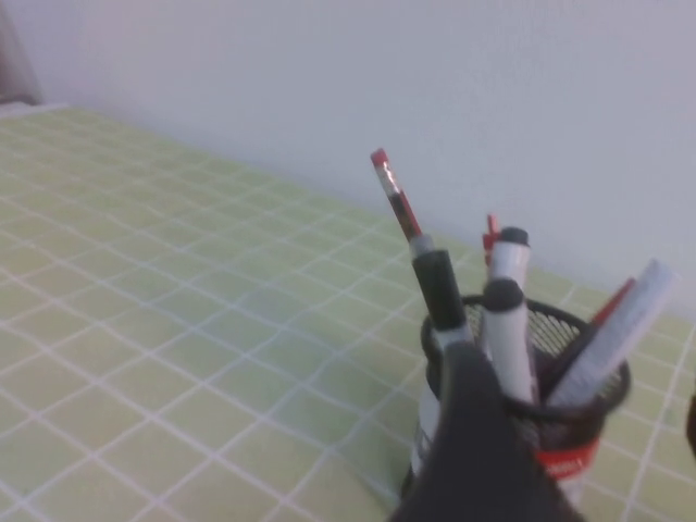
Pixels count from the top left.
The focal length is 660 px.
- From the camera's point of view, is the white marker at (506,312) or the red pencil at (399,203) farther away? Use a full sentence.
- As for the red pencil at (399,203) and the white marker at (506,312), the farther away is the red pencil.
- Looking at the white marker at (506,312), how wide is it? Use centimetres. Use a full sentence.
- Side to side, the width of the white marker at (506,312) is about 1.5 cm.
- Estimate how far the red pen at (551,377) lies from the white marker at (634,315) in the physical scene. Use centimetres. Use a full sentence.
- The distance from the white marker at (634,315) to the red pen at (551,377) is 4.2 cm.
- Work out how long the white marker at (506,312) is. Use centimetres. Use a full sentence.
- The longest visible dimension of the white marker at (506,312) is 4.8 cm.
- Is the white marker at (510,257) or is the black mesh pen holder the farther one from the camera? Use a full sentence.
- Of the white marker at (510,257) and the black mesh pen holder, the one with the larger depth is the white marker.
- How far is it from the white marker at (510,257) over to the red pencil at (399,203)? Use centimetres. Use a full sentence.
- From the white marker at (510,257) to the red pencil at (399,203) it is 5.6 cm.
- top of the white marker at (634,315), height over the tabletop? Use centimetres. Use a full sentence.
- The top of the white marker at (634,315) is 15.2 cm above the tabletop.
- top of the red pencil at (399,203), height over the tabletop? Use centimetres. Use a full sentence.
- The top of the red pencil at (399,203) is 16.6 cm above the tabletop.
